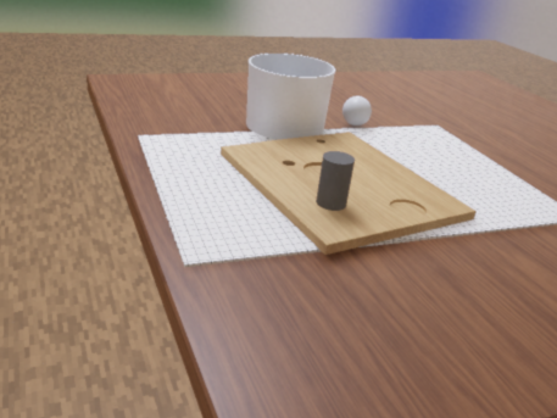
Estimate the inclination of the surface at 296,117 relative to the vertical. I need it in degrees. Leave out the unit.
2
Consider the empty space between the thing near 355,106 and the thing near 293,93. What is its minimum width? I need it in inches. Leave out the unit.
1.2
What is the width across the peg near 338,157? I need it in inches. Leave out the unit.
1.2
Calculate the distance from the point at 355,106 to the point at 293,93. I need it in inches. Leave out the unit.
4.6
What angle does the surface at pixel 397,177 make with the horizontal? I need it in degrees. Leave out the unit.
0
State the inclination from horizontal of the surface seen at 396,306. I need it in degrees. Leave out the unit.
0
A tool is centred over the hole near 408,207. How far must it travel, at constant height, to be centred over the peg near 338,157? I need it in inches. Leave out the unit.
3.0
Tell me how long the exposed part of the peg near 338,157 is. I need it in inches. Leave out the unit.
1.9
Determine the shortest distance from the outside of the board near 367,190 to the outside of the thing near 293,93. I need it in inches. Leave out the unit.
0.4
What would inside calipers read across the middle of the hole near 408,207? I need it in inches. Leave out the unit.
1.4
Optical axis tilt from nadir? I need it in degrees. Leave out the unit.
61
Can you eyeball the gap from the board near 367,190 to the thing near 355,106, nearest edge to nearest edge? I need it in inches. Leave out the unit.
1.6
